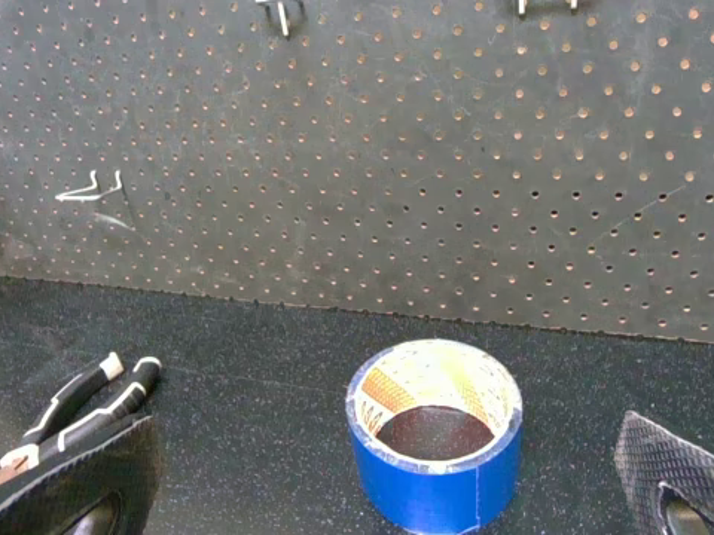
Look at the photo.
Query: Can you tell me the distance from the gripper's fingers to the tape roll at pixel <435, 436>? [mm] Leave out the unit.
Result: 204
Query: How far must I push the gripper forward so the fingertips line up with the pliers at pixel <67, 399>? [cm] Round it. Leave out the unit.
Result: 17
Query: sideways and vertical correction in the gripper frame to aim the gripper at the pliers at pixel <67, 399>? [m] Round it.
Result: left by 0.22; down by 0.16
